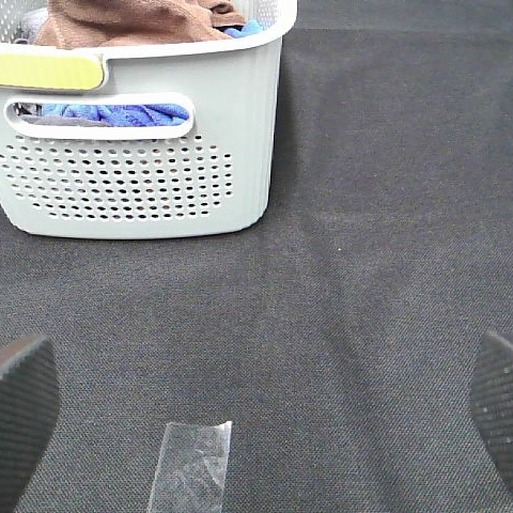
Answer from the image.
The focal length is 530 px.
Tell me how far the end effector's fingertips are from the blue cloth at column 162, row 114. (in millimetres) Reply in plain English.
Measured at the fingertips, my distance to the blue cloth at column 162, row 114 is 321 mm.
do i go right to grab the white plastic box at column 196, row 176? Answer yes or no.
No.
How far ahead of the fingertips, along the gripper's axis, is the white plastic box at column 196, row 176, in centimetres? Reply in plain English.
The forward offset of the white plastic box at column 196, row 176 from the gripper's fingertips along the gripper's pointing direction is 29.6 cm.
